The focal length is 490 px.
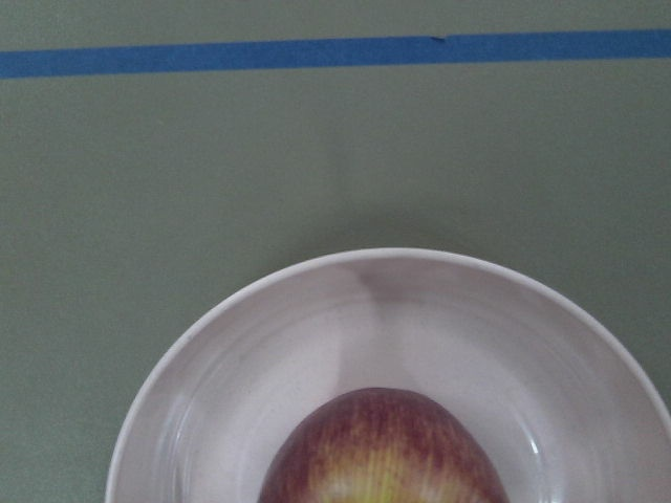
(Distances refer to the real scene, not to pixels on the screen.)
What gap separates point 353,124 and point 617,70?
95 millimetres

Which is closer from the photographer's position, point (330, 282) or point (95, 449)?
point (330, 282)

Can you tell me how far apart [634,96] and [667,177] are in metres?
0.031

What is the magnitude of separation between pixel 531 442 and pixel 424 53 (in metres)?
0.146

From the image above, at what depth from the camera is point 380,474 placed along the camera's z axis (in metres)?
0.124

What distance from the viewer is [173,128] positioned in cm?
18.3

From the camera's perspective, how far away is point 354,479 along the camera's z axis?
0.410 feet

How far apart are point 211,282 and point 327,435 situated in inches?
3.11

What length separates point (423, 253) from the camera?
0.159m

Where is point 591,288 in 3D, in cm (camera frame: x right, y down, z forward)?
(9.5, 1.3, 17.9)

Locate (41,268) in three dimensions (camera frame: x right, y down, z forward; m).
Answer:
(-0.116, 0.006, 0.191)

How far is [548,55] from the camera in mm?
174

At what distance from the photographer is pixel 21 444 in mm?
198

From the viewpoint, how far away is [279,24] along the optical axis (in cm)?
17.8

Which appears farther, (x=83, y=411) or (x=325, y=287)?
(x=83, y=411)

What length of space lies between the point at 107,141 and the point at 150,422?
0.106 meters

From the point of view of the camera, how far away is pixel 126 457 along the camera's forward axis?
171 mm

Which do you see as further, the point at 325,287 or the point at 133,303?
the point at 133,303

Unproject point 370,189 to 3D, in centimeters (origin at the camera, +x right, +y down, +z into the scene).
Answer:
(1.3, -2.4, 18.1)

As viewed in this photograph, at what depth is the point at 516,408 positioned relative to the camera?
0.177 metres

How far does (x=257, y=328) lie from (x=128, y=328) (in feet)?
0.183
